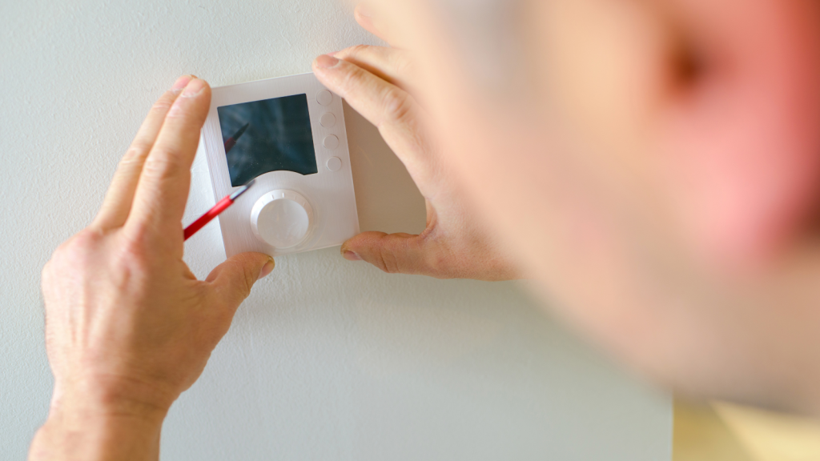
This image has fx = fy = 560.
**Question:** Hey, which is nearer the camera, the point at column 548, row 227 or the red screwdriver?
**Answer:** Should be the point at column 548, row 227.

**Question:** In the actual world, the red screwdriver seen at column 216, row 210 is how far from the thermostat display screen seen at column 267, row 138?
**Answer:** They're about 1.9 inches apart.

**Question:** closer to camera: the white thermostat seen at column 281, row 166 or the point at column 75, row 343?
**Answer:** Closer: the point at column 75, row 343

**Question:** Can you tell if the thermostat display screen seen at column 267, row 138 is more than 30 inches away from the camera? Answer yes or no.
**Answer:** no

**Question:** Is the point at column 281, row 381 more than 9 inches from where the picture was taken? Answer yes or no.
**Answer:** yes

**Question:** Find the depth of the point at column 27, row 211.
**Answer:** 11.9 inches from the camera.

